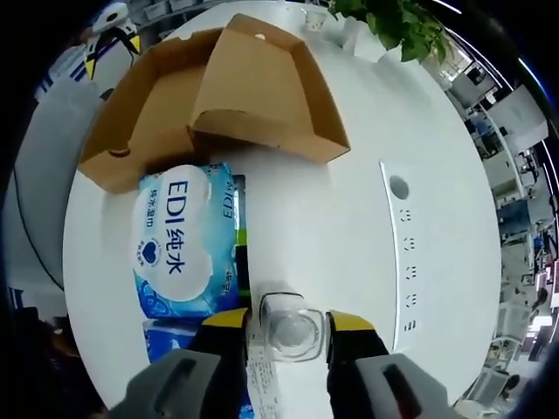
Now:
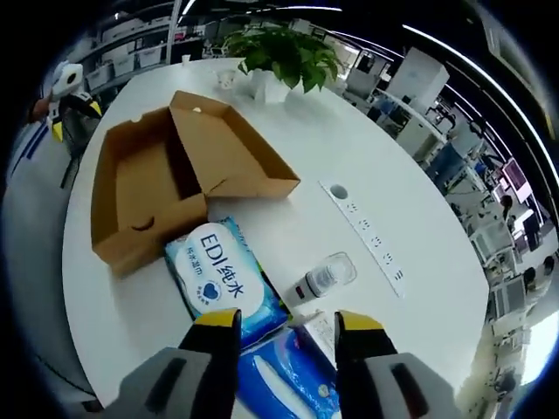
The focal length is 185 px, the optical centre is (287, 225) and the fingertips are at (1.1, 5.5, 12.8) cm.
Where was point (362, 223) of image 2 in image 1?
[407, 240]
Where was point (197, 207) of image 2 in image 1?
[179, 140]
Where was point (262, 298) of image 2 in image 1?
[202, 290]
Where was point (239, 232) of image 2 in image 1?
[231, 188]
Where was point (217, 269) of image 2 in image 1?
[168, 229]
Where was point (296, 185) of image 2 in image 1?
[343, 153]
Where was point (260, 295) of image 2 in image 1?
[202, 285]
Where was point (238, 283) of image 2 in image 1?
[180, 257]
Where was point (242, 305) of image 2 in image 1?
[173, 286]
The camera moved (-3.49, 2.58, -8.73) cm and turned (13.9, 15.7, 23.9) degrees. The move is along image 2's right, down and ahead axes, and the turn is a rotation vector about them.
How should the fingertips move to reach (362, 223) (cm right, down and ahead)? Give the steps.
Same point in image 1: (407, 240)
Lens distortion: too large to triangulate
Depth ≈ 34.9 cm
Right of the camera ≈ 14.9 cm
Down from the camera ≈ -0.5 cm
From the fingertips = (right, down, depth) - fingertips = (14.9, -0.5, 34.9) - (1.1, 5.5, 12.8) = (13.8, -6.0, 22.1) cm
Between the fingers? no
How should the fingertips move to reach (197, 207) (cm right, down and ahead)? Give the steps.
Same point in image 1: (179, 140)
Lens distortion: too large to triangulate
Depth ≈ 19.0 cm
Right of the camera ≈ -10.1 cm
Down from the camera ≈ -2.1 cm
From the fingertips = (right, down, depth) - fingertips = (-10.1, -2.1, 19.0) - (1.1, 5.5, 12.8) = (-11.2, -7.6, 6.2) cm
Between the fingers? no
